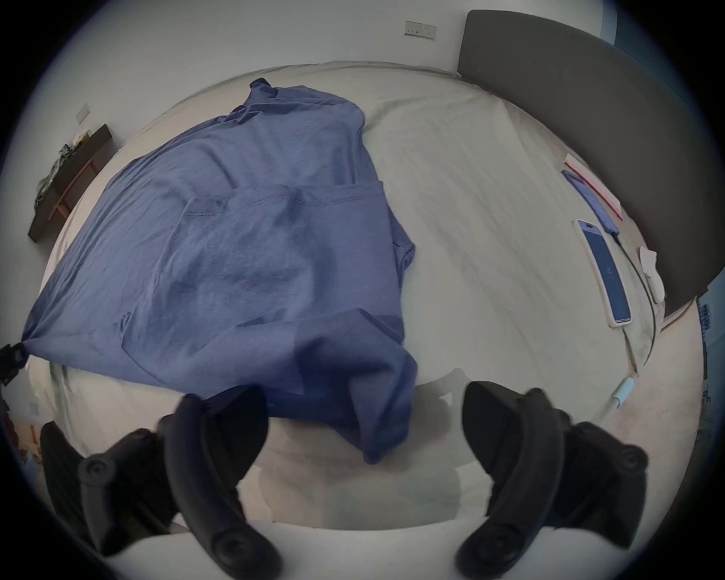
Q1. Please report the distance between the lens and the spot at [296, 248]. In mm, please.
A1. about 143 millimeters

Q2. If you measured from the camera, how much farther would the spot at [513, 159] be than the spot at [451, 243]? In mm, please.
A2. about 80 millimeters

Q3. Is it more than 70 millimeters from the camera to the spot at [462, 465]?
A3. yep

